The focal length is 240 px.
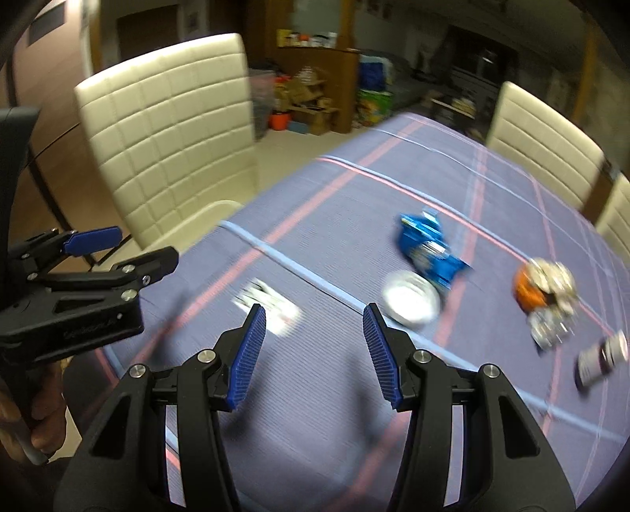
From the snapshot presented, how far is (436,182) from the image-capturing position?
0.960 feet

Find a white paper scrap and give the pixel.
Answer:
[268,305]

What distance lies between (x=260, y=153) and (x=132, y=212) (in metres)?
1.635

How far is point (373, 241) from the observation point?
0.705 ft

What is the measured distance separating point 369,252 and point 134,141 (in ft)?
1.576

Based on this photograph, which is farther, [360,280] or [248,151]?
[248,151]

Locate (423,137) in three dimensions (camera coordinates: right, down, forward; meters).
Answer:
(0.211, -0.223, 0.401)

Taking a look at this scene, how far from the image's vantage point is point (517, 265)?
8.04 inches

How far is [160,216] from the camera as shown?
0.484m

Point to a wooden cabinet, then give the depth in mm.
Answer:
[345, 92], 1889 mm

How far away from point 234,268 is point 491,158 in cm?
53.6

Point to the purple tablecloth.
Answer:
[335,221]

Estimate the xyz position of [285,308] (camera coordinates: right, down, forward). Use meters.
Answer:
(-0.020, 0.040, 0.169)

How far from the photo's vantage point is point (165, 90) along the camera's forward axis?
1.129ft

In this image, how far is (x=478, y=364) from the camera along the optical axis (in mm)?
139

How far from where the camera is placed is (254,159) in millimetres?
623

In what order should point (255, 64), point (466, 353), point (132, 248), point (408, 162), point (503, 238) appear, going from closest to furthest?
point (466, 353) < point (503, 238) < point (408, 162) < point (132, 248) < point (255, 64)

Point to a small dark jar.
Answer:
(603, 357)

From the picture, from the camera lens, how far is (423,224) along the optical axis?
7.58 inches

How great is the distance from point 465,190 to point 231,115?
517 millimetres

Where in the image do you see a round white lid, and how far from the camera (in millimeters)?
(412, 301), 169 millimeters

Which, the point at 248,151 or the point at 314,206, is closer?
the point at 314,206

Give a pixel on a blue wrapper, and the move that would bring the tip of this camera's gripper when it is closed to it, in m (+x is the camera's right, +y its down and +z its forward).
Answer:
(427, 248), offset (0.089, -0.039, 0.048)
